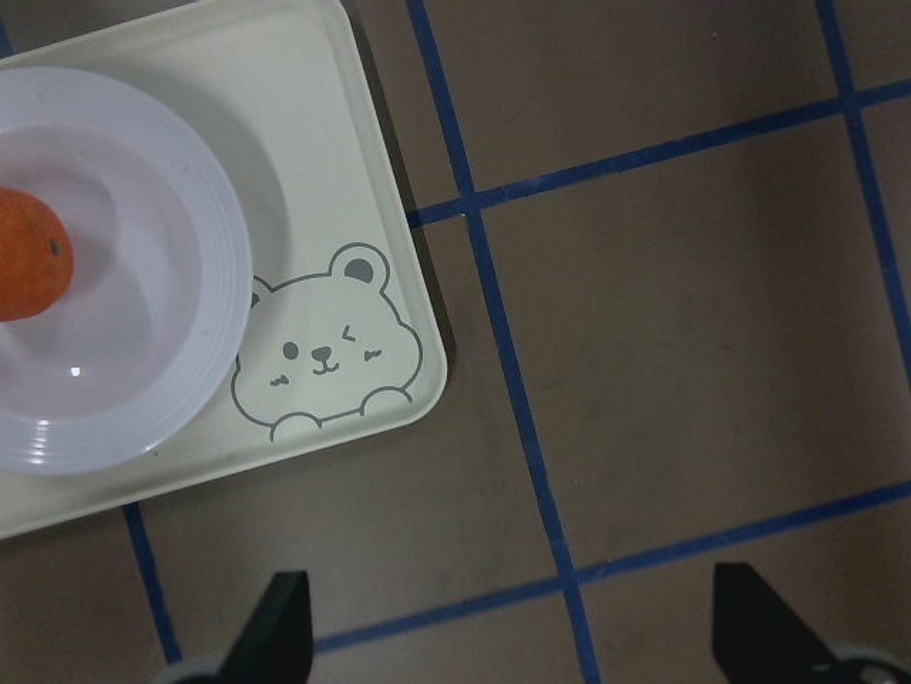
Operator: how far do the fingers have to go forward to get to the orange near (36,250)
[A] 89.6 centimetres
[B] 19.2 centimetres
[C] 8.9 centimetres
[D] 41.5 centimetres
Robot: [B]
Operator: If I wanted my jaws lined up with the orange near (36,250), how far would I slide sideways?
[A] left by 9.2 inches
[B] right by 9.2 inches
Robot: [A]
